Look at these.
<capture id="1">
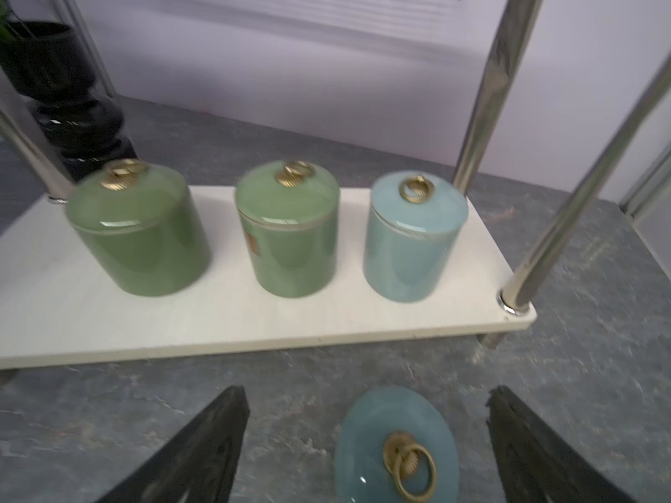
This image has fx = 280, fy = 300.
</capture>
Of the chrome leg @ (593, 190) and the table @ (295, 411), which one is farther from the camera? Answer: The table
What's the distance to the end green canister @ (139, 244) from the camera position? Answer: 21.6 centimetres
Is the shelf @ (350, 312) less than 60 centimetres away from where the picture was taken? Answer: Yes
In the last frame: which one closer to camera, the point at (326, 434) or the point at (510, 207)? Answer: The point at (326, 434)
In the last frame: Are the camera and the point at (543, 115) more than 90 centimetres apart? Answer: No
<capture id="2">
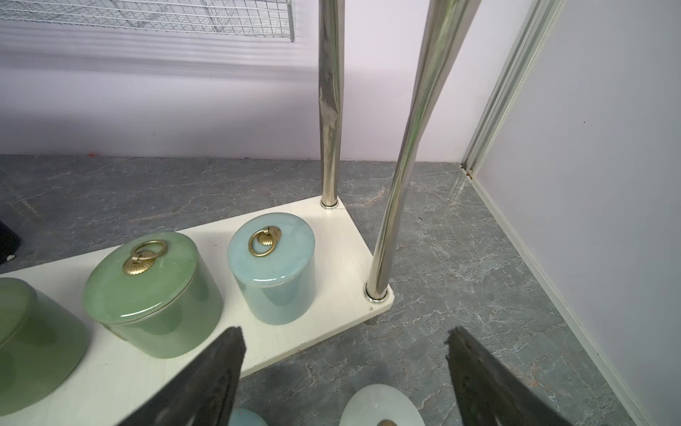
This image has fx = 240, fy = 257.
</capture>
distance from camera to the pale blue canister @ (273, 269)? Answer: 20.6 centimetres
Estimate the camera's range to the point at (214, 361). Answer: 7.8 centimetres
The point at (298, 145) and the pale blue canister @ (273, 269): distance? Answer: 42.9 centimetres
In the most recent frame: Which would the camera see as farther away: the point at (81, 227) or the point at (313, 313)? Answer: The point at (81, 227)
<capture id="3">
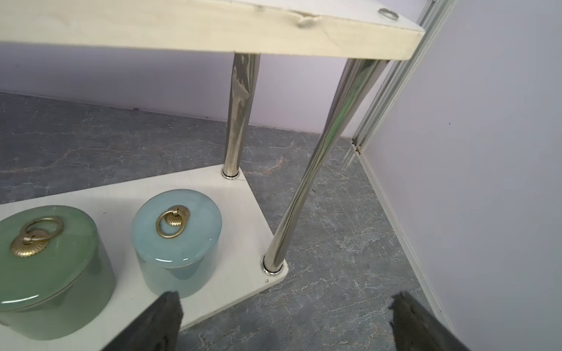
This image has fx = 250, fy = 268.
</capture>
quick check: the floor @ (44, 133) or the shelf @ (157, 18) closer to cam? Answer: The shelf
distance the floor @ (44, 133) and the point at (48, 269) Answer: 38.7 centimetres
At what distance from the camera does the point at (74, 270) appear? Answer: 19.5 centimetres
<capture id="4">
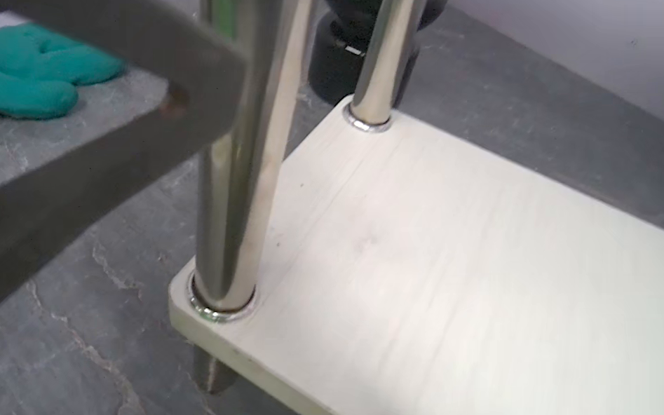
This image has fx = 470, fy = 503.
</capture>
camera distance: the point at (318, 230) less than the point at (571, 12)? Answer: Yes
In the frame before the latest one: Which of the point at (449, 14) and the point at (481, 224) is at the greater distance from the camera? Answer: The point at (449, 14)
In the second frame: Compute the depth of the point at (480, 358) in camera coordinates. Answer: 7.4 centimetres
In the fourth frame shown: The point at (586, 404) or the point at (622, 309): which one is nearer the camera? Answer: The point at (586, 404)
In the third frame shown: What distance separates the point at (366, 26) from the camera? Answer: 10.5 centimetres
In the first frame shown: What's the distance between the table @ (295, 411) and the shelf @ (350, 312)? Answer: 9.6 centimetres
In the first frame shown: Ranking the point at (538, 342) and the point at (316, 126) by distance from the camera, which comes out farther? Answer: The point at (316, 126)
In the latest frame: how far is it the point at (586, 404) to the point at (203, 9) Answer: 19.3 centimetres
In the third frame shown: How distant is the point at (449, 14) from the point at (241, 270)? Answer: 58.0 centimetres
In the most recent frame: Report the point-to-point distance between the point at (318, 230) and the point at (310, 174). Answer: 3.8 centimetres
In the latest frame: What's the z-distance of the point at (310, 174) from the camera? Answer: 25.4 centimetres
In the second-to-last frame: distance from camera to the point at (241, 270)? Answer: 31.8 centimetres
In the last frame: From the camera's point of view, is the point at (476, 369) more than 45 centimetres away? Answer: No
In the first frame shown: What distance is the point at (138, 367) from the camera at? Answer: 28.2 centimetres
